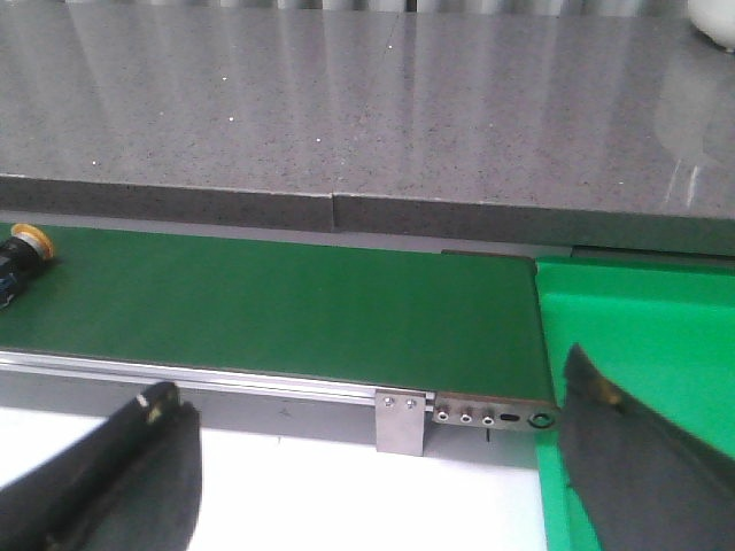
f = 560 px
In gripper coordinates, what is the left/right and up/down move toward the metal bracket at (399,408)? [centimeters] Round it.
2 cm to the right, 15 cm down.

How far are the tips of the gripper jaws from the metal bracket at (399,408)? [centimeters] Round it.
27 cm.

